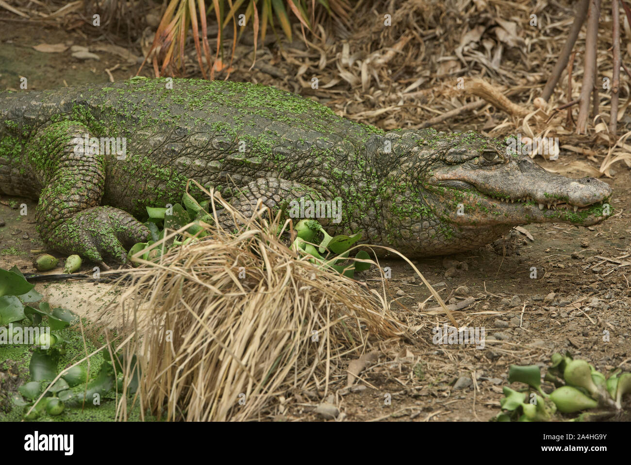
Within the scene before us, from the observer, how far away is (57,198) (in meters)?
4.24

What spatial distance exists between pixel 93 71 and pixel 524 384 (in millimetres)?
5240

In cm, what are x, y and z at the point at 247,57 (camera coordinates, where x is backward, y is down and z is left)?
(-645, -185, 72)

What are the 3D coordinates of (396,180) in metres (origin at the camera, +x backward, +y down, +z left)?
(-3.94, -0.34, -0.52)

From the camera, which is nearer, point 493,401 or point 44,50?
point 493,401

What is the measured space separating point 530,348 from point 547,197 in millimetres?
953

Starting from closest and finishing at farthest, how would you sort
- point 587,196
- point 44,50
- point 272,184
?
point 587,196 → point 272,184 → point 44,50

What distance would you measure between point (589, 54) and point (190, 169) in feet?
11.6

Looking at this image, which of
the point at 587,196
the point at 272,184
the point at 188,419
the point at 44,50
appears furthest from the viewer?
the point at 44,50

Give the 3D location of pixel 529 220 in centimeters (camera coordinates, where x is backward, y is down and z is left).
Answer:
(-353, -7, -124)

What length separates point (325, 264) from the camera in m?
2.98

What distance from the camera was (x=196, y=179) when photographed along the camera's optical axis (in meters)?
4.18

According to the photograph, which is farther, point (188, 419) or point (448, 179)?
point (448, 179)

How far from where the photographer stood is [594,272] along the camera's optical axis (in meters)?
3.78

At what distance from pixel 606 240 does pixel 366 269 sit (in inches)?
66.9

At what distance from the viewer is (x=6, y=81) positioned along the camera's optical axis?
19.2 feet

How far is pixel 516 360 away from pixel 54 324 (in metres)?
2.34

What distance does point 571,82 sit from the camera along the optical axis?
5.36 metres

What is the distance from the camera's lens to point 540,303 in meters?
3.45

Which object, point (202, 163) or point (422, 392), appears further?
point (202, 163)

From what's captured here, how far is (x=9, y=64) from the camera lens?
19.8 ft

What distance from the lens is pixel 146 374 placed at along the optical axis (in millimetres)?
2629

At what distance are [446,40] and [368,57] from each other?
2.74 ft
